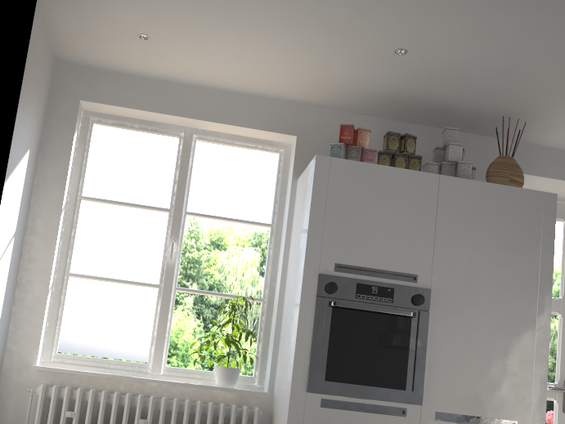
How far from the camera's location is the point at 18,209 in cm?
376

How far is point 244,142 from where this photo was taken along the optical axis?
14.9 ft

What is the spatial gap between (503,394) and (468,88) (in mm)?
1653

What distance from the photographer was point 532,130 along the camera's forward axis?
4480 millimetres

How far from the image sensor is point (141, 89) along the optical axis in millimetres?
4320

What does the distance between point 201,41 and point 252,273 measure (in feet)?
32.1

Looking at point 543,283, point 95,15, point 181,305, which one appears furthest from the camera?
point 181,305

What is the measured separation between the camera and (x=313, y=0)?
334cm

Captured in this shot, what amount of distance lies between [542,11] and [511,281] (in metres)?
1.41

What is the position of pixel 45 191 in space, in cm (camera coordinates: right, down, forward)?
(-134, -11, 409)

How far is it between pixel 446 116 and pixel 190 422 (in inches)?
92.0

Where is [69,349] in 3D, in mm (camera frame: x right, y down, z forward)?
(-1223, 788, 4093)

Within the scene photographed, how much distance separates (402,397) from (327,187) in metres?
1.16

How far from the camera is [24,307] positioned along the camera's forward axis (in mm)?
3923

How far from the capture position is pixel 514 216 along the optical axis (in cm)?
399

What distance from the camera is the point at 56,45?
406 cm

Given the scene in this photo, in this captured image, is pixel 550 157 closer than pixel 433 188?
No

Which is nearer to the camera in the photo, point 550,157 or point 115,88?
point 115,88

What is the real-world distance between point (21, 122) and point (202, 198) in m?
9.69

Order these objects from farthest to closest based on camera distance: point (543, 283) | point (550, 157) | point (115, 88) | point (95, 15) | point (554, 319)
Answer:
point (554, 319), point (550, 157), point (115, 88), point (543, 283), point (95, 15)

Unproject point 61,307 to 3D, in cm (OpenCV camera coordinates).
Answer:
(-127, 55, 412)

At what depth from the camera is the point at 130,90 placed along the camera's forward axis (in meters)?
4.31

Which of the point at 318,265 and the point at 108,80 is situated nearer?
the point at 318,265
